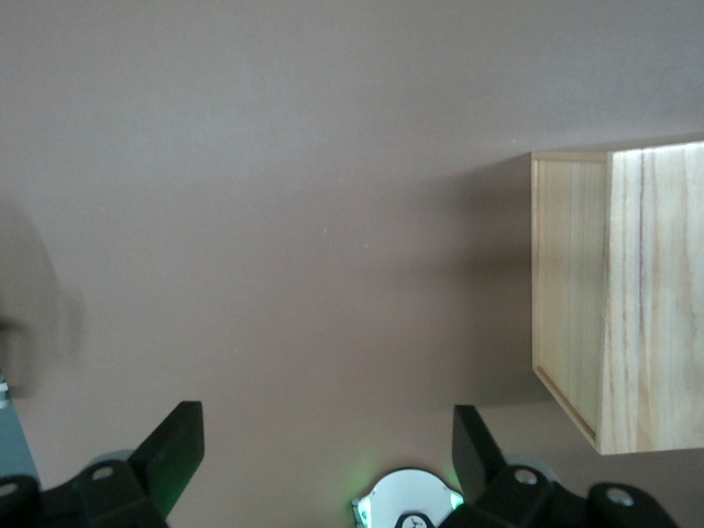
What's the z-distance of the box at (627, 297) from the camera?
437 millimetres.
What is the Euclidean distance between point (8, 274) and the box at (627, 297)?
872 millimetres.
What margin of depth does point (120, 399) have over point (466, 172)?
112 millimetres.
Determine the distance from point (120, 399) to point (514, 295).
682 millimetres.
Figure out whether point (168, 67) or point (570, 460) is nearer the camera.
Point (168, 67).
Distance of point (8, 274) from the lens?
677 millimetres.
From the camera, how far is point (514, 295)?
664 millimetres.
